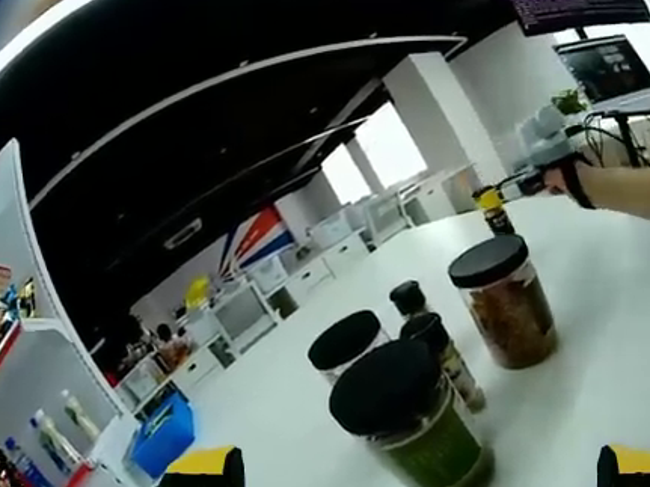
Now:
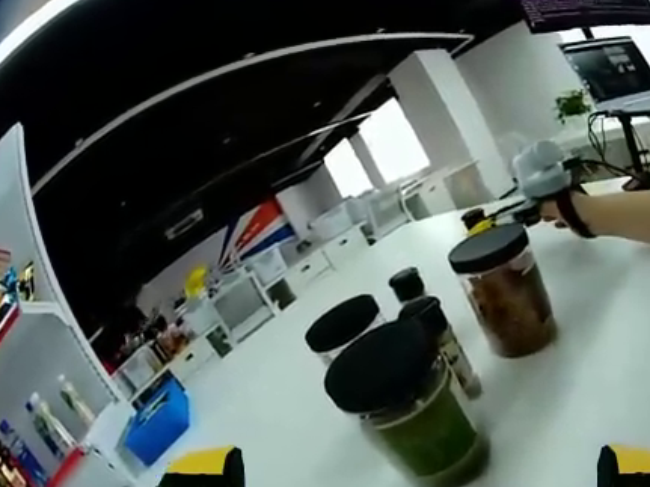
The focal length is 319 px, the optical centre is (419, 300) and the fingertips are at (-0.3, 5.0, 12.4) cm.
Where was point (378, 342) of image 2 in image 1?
[381, 362]
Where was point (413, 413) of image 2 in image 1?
[419, 433]
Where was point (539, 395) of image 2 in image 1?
[541, 405]
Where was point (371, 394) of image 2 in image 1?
[376, 413]
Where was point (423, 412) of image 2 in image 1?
[428, 432]
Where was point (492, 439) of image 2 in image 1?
[496, 451]
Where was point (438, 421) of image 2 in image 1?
[443, 439]
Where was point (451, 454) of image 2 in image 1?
[457, 470]
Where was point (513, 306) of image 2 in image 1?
[515, 320]
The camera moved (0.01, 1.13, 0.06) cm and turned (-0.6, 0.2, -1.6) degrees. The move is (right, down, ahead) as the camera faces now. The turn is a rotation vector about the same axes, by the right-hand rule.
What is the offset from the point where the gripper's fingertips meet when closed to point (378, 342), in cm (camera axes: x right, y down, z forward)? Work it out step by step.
In image 1: (381, 362)
Lens distortion: too large to triangulate
Depth ≈ 23.0 cm
Right of the camera = (x - centre x) × depth / focal length = (378 - 419) × 23.0 / 319 = -3.0 cm
Down from the camera = (y - centre y) × depth / focal length = (342 - 300) × 23.0 / 319 = 3.0 cm
Offset = (right, down, depth) - fingertips = (-3.0, 3.0, 23.0) - (-0.3, 5.0, 12.4) = (-2.7, -2.0, 10.6) cm
Between the fingers? no
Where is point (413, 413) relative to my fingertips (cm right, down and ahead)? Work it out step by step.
In image 1: (419, 433)
Lens distortion: too large to triangulate
Depth ≈ 19.1 cm
Right of the camera ≈ -0.4 cm
Down from the camera ≈ 7.1 cm
Offset = (right, down, depth) - fingertips = (-0.4, 7.1, 19.1) - (-0.3, 5.0, 12.4) = (-0.1, 2.1, 6.7) cm
Between the fingers? no
